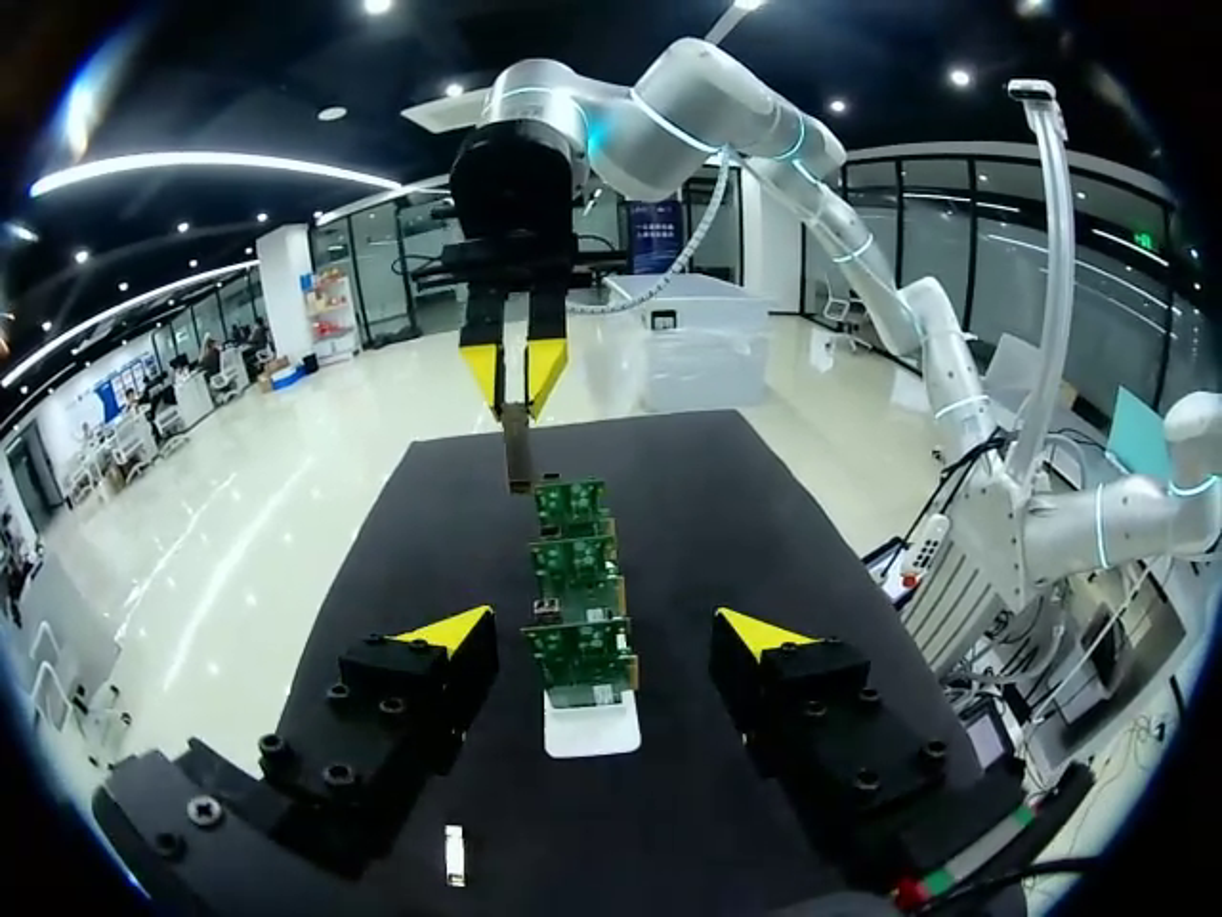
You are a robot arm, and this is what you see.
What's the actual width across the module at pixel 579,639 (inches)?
2.8 inches
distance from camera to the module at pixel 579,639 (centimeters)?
23.0 centimeters
